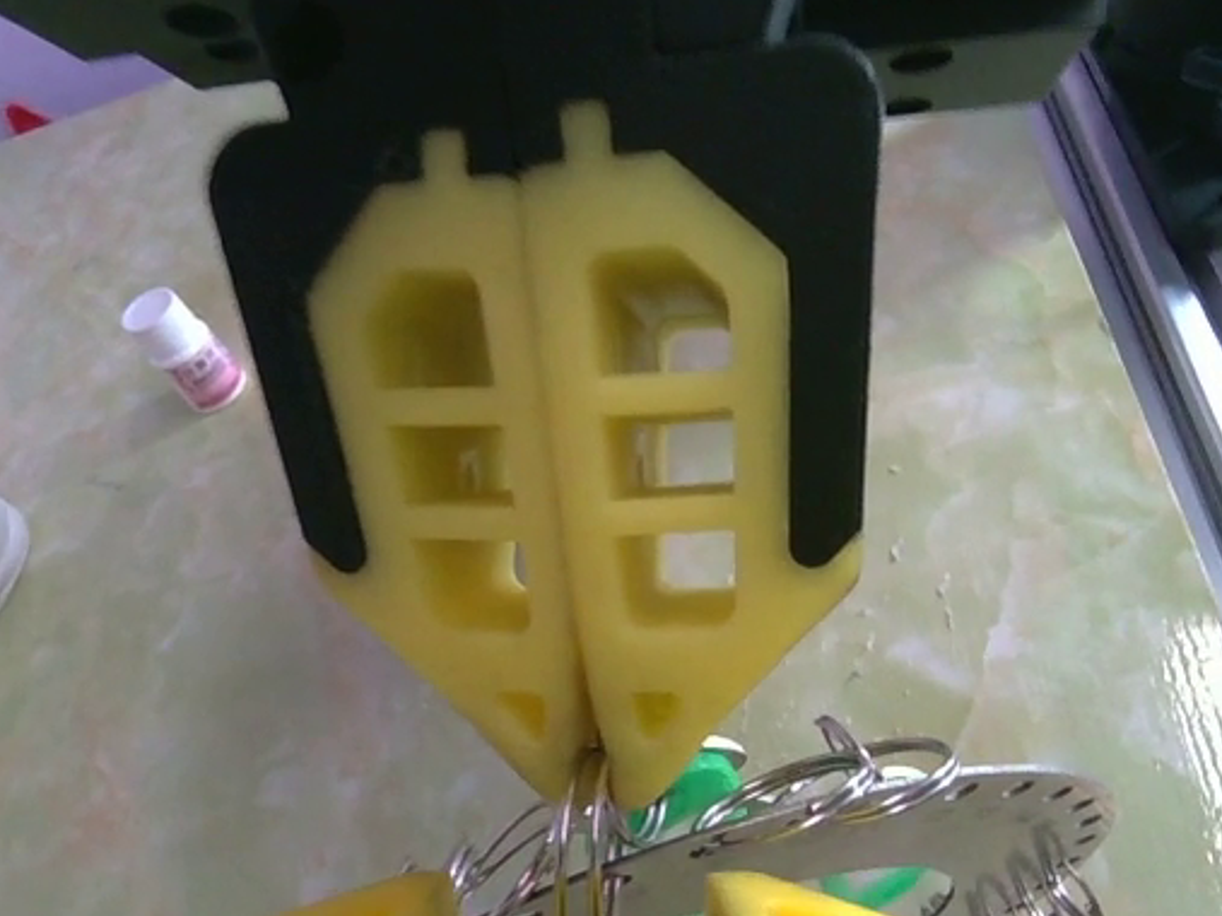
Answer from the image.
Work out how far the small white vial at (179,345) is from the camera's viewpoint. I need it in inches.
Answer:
15.6 inches
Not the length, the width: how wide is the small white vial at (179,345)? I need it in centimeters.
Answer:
2.5 centimeters
